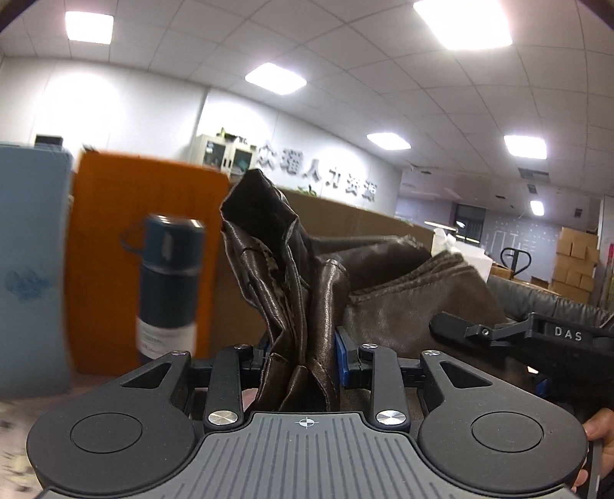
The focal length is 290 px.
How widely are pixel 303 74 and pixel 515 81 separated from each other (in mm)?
2186

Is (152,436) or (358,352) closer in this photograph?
(152,436)

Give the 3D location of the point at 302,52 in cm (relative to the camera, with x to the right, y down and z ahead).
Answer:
(-8.1, -202.9, 221.9)

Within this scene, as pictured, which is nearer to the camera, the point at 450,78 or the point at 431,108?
the point at 450,78

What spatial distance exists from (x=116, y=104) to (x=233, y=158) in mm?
1773

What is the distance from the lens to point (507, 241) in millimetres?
4953

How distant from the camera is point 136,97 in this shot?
2.655 meters

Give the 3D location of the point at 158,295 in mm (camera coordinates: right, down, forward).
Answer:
(-144, 31, 243)

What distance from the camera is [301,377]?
3.97 inches

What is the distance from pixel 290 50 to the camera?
7.213 ft

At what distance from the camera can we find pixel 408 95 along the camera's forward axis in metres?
2.623

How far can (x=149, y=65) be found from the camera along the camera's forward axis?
8.145 ft

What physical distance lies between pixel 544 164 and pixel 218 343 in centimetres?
445.0

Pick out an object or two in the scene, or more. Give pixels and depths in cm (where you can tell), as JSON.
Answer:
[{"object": "dark blue flask", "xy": [169, 284], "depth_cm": 24.3}, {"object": "brown leather jacket", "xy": [384, 292]}, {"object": "orange panel", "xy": [111, 250], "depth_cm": 27.1}]

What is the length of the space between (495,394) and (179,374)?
0.305 ft

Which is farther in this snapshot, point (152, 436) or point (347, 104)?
point (347, 104)

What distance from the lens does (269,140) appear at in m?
3.896

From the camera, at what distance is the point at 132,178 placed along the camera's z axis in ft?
0.878
